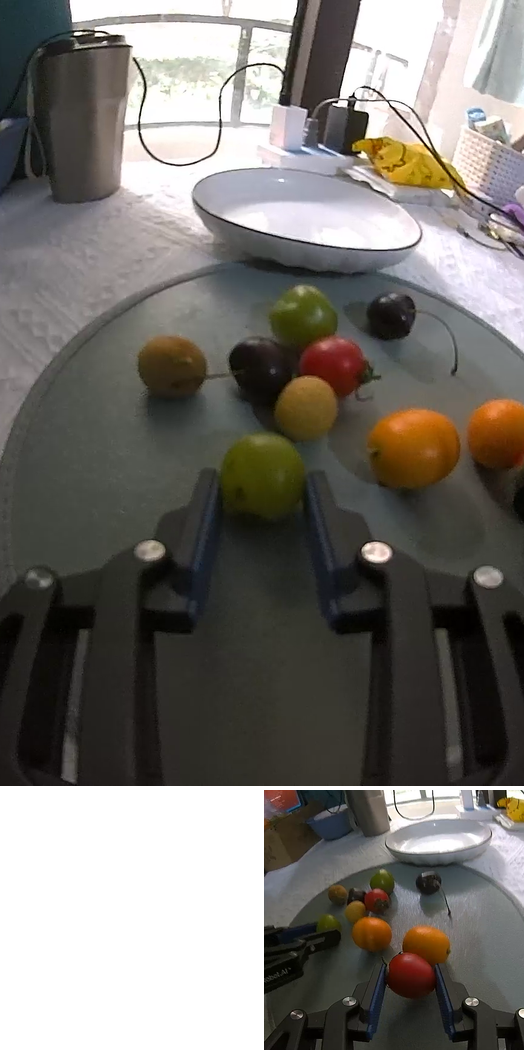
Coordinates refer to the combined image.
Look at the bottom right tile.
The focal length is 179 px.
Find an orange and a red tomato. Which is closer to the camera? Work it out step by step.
Orange: at (426, 944), depth ≈ 12.8 cm
Red tomato: at (410, 975), depth ≈ 10.5 cm
Compare the depths: 10.5 < 12.8
Answer: red tomato
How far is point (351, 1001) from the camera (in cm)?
7.7
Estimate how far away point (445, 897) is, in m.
0.20
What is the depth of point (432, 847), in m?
0.28
